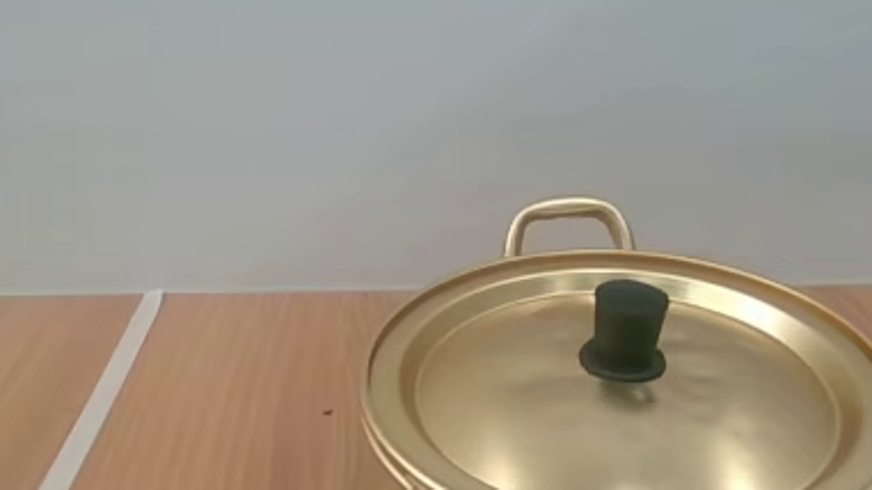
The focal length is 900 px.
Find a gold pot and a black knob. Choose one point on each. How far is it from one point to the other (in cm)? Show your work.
Gold pot: at (632, 440), depth ≈ 25.8 cm
Black knob: at (621, 353), depth ≈ 27.9 cm
Gap across the image ≈ 2.5 cm
Depth gap = 27.9 − 25.8 = 2.1 cm
Total distance = √(gap across the image² + depth gap²) = √(2.5² + 2.1²) = 3.3 cm
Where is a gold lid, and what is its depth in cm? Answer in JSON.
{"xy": [774, 417], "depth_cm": 27.0}
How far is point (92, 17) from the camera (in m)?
0.417
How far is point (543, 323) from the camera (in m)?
0.319
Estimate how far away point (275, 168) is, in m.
0.460
